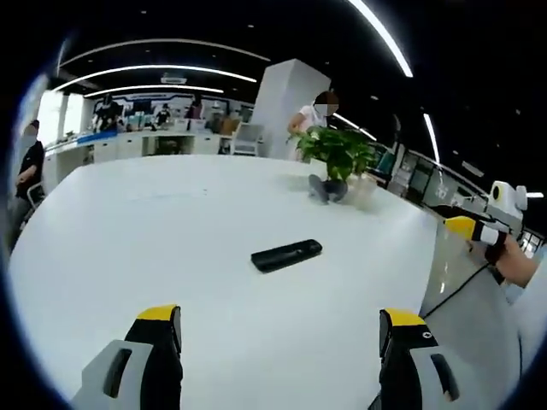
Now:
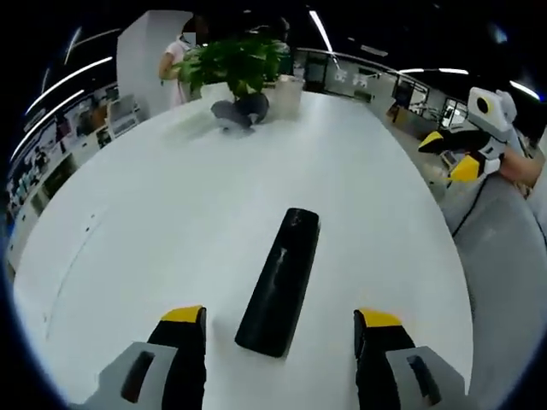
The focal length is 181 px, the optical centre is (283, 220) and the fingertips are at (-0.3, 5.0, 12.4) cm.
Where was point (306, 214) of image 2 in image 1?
[318, 246]
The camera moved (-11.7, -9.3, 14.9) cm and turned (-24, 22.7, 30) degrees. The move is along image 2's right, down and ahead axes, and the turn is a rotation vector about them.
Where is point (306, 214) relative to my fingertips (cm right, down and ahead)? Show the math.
Same point in image 1: (318, 246)
Lens distortion: small
Without the rotation = (318, 246) rotated by (24, -22.7, -30) degrees = (236, 169)
Shift in x = 236 - 306 = -70 px
Pixels from centre = 236 - 283 = -47 px
Depth = (focal length · move right - pixels from centre · move ahead) / shift = (181 · (-11.7) - (-47) · 14.9) / (-70) = (-2117.7 - (-700.3)) / (-70) = -1417.4 / (-70) = 20.2 cm
Right of the camera = (x - centre x) · depth / focal length = (306 - 283) · 20.2 / 181 = 2.6 cm
Down from the camera = (y - centre y) · depth / focal length = (214 - 220) · 20.2 / 181 = -0.7 cm
Offset = (right, down, depth) - fingertips = (2.6, -0.7, 20.2) - (-0.3, 5.0, 12.4) = (2.9, -5.7, 7.8) cm
Between the fingers? no
